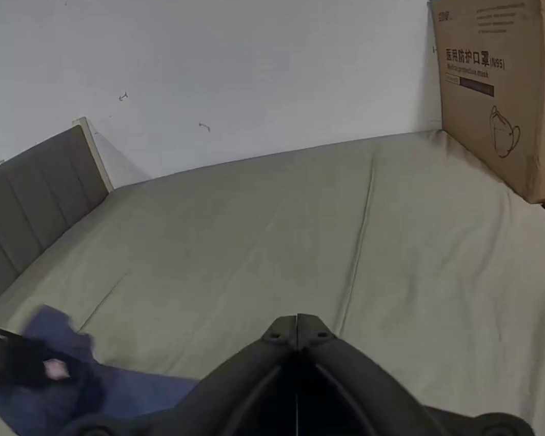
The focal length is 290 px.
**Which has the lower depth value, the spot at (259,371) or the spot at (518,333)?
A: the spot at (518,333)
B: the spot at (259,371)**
B

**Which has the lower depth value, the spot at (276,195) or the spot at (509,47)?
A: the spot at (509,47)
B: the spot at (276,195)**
A

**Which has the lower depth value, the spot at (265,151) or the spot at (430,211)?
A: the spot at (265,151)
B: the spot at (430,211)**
B

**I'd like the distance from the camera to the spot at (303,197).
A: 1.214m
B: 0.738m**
B

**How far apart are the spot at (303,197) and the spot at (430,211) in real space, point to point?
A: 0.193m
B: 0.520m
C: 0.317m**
C

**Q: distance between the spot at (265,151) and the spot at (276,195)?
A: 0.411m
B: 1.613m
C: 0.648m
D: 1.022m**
A

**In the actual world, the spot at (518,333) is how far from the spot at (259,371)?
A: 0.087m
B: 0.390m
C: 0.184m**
B

